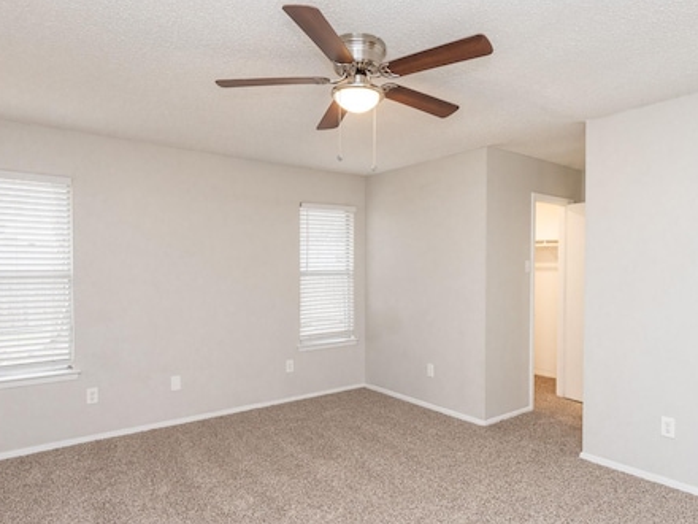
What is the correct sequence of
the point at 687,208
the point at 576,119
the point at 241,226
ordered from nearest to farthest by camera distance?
the point at 687,208 → the point at 576,119 → the point at 241,226

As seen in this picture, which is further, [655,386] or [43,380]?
[43,380]

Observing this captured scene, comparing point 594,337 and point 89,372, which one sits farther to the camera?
point 89,372

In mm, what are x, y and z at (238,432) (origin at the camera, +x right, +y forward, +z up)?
(-906, 4119, -1425)

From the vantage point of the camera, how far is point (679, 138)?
291 centimetres

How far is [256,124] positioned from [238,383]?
243 cm

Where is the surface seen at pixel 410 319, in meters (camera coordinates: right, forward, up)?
(0.64, 5.01, -0.60)

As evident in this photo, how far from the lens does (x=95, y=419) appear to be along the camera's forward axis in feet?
13.3

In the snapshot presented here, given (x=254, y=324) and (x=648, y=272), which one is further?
(x=254, y=324)

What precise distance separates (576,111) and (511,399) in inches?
100

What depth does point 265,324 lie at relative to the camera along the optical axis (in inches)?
195

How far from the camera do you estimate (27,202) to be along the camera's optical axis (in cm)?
384

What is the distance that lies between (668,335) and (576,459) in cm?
110

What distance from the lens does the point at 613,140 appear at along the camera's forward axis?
10.7 ft

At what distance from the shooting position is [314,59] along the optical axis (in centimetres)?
254

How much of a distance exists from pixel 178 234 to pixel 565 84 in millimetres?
3287

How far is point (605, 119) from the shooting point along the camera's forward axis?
331cm

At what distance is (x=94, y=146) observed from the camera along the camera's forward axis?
13.4ft

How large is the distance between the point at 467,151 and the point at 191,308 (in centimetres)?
284

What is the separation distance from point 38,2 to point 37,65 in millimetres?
755

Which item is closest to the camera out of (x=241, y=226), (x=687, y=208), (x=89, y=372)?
(x=687, y=208)

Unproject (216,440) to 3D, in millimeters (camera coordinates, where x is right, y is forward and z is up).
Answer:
(-1040, 3941, -1424)

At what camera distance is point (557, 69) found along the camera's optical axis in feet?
8.52
